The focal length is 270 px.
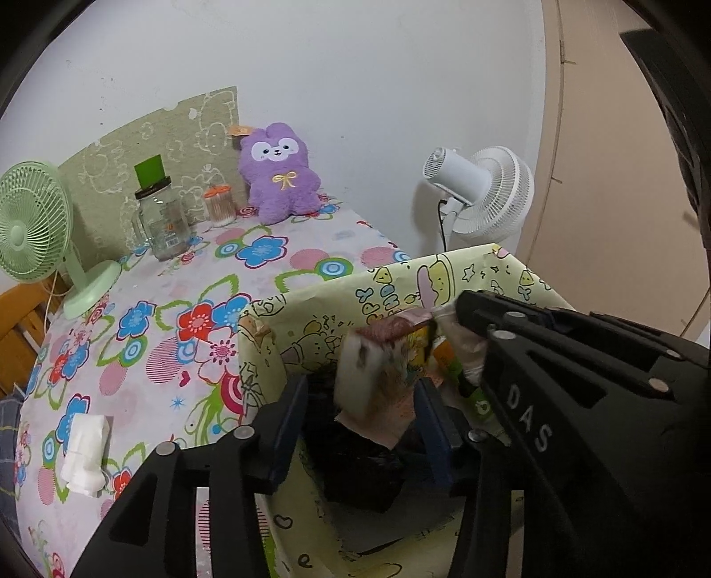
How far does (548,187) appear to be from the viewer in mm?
815

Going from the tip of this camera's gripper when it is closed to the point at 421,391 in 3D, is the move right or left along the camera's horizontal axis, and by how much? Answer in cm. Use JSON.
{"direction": "right", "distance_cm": 2.5}

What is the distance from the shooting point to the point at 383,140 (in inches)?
23.48

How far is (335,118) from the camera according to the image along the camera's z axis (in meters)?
0.513

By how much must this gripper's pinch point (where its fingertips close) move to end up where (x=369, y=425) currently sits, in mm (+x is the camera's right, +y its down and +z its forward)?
(7, 29, 13)

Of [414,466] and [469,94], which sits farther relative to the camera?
[469,94]

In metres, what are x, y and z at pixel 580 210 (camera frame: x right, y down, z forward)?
(0.820, -0.372, 0.714)

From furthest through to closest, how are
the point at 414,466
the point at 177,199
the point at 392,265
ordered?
1. the point at 177,199
2. the point at 392,265
3. the point at 414,466

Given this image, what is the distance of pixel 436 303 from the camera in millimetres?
198

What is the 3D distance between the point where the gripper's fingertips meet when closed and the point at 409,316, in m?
0.048

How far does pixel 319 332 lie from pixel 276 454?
108 millimetres

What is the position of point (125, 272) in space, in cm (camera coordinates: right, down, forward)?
(-46.3, -7.6, 39.3)

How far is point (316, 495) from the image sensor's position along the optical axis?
117mm

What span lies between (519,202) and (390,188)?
13.60 inches

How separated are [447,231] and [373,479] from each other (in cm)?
66.4

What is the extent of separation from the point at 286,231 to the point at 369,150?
1.141ft

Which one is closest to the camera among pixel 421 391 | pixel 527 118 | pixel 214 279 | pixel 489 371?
pixel 489 371

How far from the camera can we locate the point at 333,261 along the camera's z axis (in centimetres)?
35.8

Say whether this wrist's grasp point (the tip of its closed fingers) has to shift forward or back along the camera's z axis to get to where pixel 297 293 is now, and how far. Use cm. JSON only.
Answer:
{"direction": "forward", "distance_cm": 2.4}

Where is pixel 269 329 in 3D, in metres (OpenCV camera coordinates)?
(-0.052, 0.011, 0.154)

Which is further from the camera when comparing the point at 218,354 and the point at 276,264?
the point at 276,264

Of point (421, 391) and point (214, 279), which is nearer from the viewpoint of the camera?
point (421, 391)

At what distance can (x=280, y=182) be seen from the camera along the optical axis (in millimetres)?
432

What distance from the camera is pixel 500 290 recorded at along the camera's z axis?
7.69 inches

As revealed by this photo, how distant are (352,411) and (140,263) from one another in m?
0.526

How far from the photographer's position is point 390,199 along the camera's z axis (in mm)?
721

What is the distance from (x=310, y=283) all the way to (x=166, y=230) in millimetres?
295
